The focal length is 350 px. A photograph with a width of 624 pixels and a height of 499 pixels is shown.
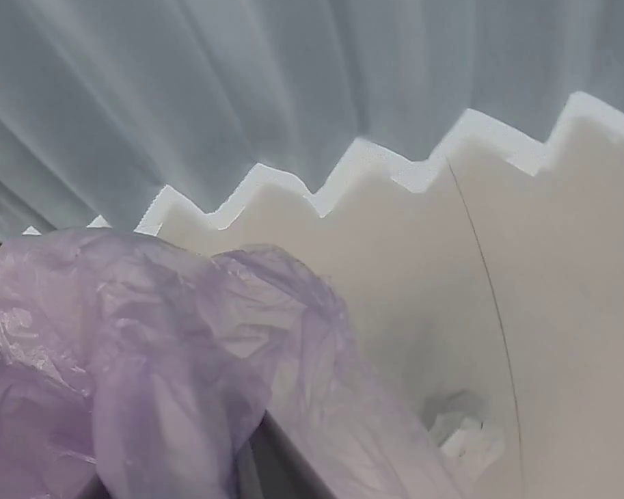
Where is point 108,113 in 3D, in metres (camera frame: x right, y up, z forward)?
(-0.340, 0.237, 0.510)

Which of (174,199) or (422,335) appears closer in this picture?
(422,335)

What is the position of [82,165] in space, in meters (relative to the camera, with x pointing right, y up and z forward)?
(-0.391, 0.146, 0.513)

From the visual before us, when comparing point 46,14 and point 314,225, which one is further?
point 314,225

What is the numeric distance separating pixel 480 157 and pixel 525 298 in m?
0.254

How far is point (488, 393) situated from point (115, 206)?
2.223 ft

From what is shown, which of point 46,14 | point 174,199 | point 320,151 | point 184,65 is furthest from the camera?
point 174,199

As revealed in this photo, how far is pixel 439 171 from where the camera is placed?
1.991 ft

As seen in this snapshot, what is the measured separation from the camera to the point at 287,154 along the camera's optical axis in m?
0.566

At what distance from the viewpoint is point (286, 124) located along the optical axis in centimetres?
49.7

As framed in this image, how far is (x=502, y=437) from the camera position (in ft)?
1.204

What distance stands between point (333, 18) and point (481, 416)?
535mm

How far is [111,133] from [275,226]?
0.341 metres

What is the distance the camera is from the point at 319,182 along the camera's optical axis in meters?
0.608

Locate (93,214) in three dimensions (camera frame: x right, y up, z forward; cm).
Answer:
(-47.5, 7.3, 67.6)

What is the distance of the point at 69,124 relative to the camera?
459 mm

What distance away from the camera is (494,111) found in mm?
572

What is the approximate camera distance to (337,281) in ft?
1.784

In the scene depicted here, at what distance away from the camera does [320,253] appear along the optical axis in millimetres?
571

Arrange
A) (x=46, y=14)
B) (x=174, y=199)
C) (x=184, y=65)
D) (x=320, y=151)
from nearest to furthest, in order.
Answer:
1. (x=46, y=14)
2. (x=184, y=65)
3. (x=320, y=151)
4. (x=174, y=199)

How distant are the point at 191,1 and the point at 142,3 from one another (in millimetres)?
64

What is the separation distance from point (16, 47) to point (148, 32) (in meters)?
0.197
